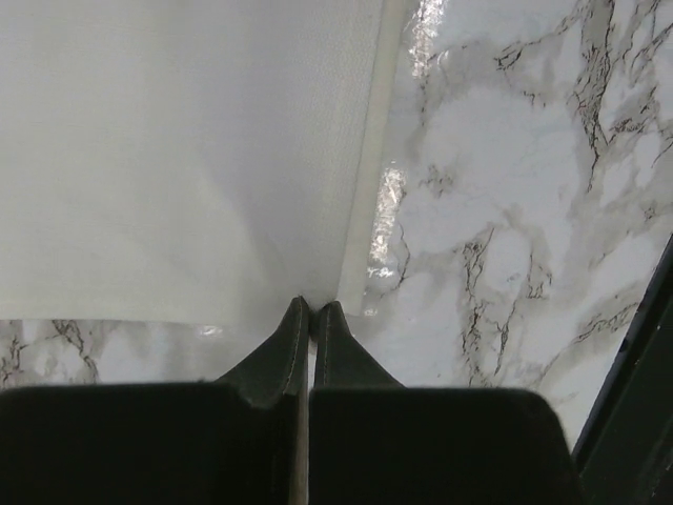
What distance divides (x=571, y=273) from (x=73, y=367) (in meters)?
0.265

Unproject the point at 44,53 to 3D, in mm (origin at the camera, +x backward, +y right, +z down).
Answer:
(-155, -112, -77)

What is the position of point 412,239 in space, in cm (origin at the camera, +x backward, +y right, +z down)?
(-20.4, 3.6, -0.9)

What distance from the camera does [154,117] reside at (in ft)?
0.545

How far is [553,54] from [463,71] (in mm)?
43

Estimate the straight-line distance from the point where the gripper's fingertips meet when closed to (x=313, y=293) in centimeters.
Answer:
4.8

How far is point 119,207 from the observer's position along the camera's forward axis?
177 mm

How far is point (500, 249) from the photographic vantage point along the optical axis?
213 mm

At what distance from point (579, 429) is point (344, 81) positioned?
26.2 cm

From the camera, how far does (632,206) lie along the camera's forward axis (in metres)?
0.216

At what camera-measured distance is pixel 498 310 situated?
0.742ft

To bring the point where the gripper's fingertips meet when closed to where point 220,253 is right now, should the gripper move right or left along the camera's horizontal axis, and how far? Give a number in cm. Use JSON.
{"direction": "left", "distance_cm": 4.8}

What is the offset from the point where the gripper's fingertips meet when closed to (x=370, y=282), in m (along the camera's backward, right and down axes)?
(-0.060, 0.022, -0.006)

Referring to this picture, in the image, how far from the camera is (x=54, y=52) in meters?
0.155

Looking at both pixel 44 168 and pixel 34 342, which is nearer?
pixel 44 168

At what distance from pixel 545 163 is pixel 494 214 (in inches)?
1.33

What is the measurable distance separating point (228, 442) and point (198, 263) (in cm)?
15.9

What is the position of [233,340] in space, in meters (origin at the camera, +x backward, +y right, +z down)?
(-0.210, -0.054, 0.042)

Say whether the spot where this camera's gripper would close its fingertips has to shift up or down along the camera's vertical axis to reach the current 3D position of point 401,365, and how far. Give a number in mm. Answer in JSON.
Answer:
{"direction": "down", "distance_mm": 42}

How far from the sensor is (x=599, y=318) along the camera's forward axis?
0.782 feet

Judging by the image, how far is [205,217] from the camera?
182 mm

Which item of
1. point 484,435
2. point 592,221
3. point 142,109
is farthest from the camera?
point 592,221

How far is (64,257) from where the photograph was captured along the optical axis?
181 mm

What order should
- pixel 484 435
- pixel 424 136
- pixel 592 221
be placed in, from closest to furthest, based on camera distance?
pixel 484 435 < pixel 424 136 < pixel 592 221

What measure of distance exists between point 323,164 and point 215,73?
0.185 ft

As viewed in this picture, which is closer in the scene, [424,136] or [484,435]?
[484,435]
